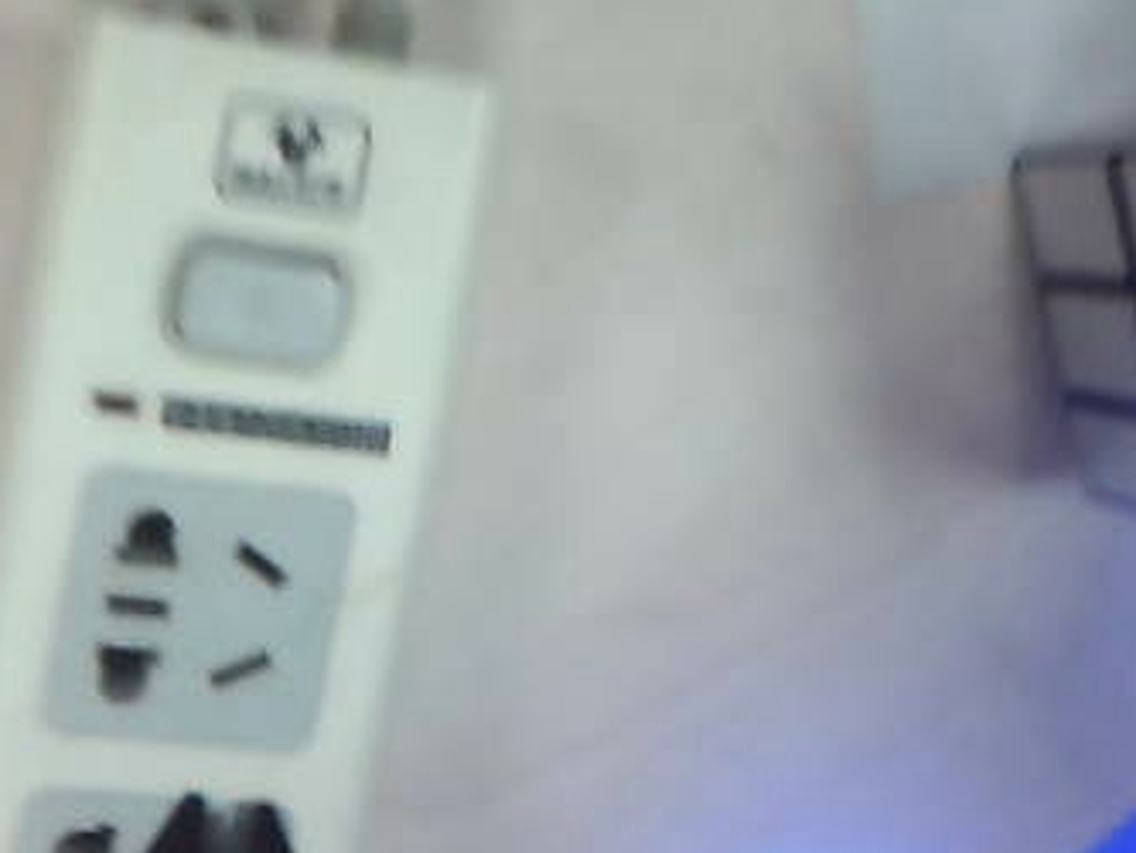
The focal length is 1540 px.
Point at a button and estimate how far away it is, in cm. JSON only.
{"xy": [254, 305], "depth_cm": 19.4}
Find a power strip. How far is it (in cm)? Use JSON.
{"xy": [260, 223], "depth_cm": 19.3}
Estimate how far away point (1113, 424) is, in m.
0.241
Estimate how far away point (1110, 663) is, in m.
0.267
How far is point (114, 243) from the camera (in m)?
0.189
